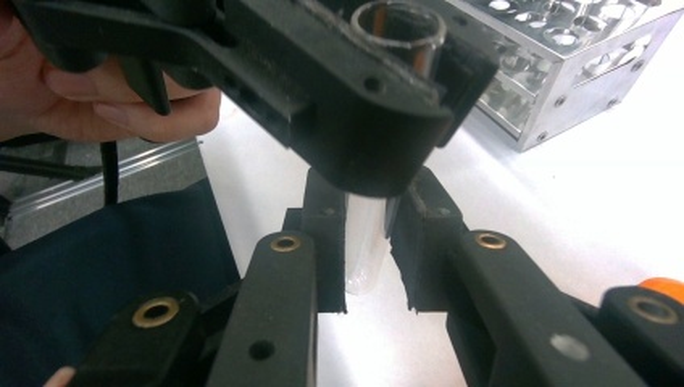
(1) Length of the straight line joining the metal rack near (583, 73) and the point at (467, 326)? Tell me briefly.
Solution: Roughly 22 cm.
(2) The metal rack near (583, 73) — depth? Tell me briefly.
Solution: The metal rack near (583, 73) sits about 22 cm away.
(3) Tell which is farther away: the point at (467, 326) or the point at (579, 289). Tell me briefly.
Solution: the point at (579, 289)
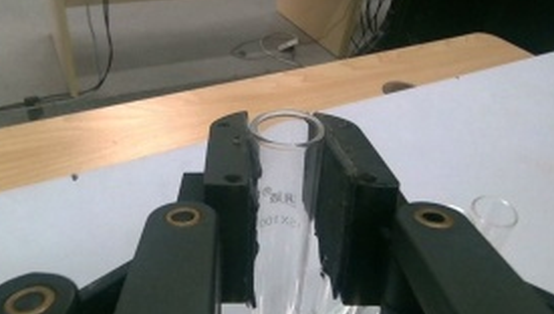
(4) Length of the straight line joining the point at (442, 121) and the point at (154, 198)? Tell me briefly.
Solution: Roughly 27 cm.
(5) The point at (486, 123) — depth? Tell me briefly.
Solution: The point at (486, 123) sits about 43 cm away.
(6) Tell which is farther away: the point at (442, 121) or the point at (154, 198). Tell me briefly.
Solution: the point at (442, 121)
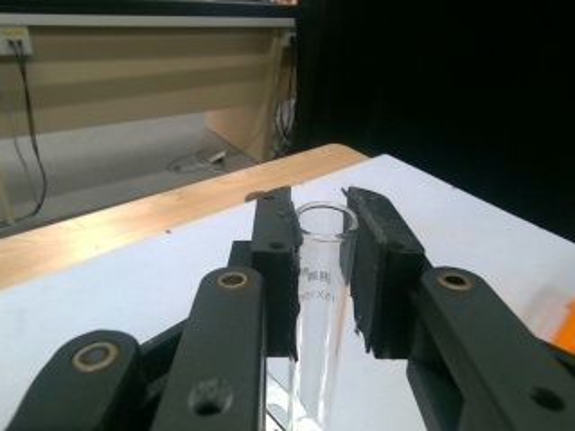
(7) Length of the straight line joining the point at (40, 193) and the point at (4, 153)? Tell me briefly.
Solution: Roughly 21 cm.
(8) The point at (137, 291) — depth? Tell me briefly.
Solution: The point at (137, 291) sits about 34 cm away.
(9) Tell which is farther away: the point at (99, 205) or the point at (96, 246). Tell me briefly.
Solution: the point at (99, 205)
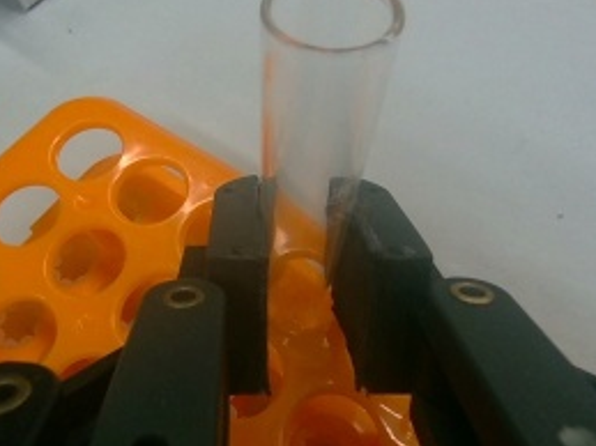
(10) Length of the straight line joining the orange rack near (8, 295) and the single tube near (327, 100)? Tell me briefly.
Solution: Roughly 9 cm.
(11) The single tube near (327, 100) — depth? Tell me briefly.
Solution: The single tube near (327, 100) sits about 7 cm away.
(12) Tell which is farther away: the orange rack near (8, 295) or the point at (436, 341). Tell me briefly.
Solution: the orange rack near (8, 295)
